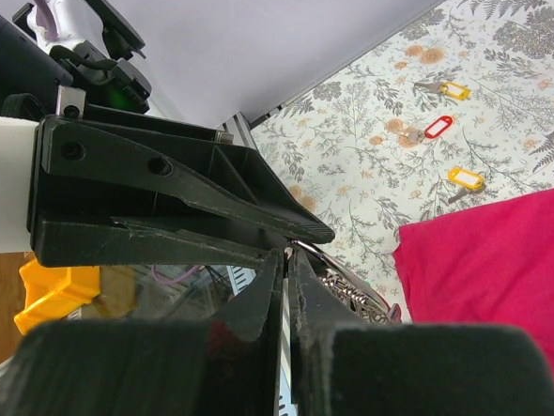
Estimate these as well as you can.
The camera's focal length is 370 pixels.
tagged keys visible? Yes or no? yes
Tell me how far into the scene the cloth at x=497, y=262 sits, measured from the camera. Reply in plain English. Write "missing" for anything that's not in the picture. 41 cm or so.
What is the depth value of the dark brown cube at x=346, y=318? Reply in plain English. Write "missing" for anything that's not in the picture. missing
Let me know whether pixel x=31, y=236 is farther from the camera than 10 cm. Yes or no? yes
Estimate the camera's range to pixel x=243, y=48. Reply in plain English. Around 73 cm.
